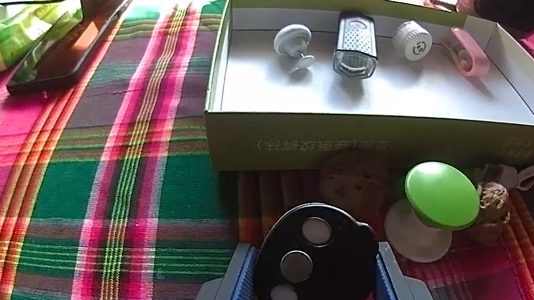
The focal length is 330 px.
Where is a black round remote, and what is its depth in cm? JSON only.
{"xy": [317, 268], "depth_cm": 10.9}
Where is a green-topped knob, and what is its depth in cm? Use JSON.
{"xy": [441, 194], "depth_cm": 12.2}
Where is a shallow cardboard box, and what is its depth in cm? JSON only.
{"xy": [366, 136], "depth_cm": 14.2}
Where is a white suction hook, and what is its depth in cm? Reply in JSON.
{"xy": [292, 45], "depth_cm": 20.4}
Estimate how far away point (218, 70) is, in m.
0.159
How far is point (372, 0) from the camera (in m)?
0.232
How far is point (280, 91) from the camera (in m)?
0.193
